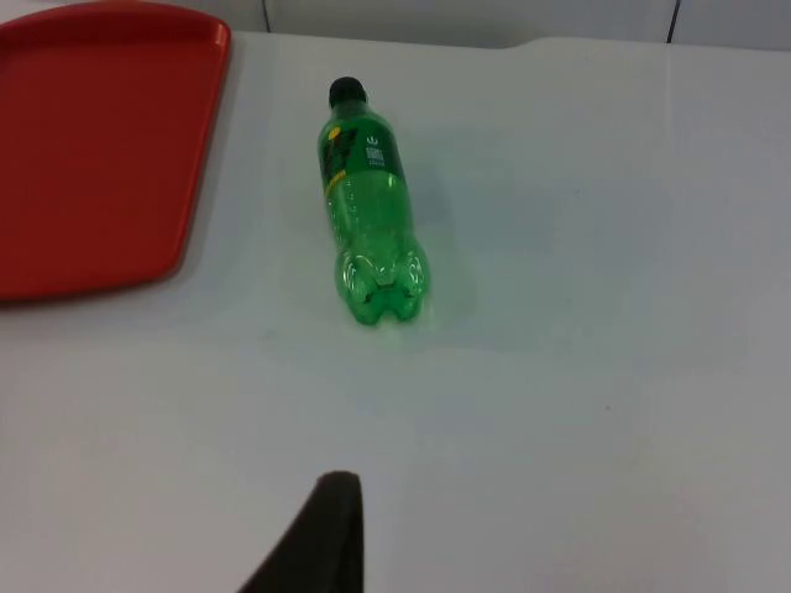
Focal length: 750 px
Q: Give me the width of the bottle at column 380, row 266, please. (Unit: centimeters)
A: 5.8
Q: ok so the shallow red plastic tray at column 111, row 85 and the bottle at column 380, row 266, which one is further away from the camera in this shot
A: shallow red plastic tray
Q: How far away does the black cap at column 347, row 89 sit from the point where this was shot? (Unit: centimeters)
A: 60.7
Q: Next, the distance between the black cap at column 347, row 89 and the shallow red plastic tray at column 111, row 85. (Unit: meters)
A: 0.240
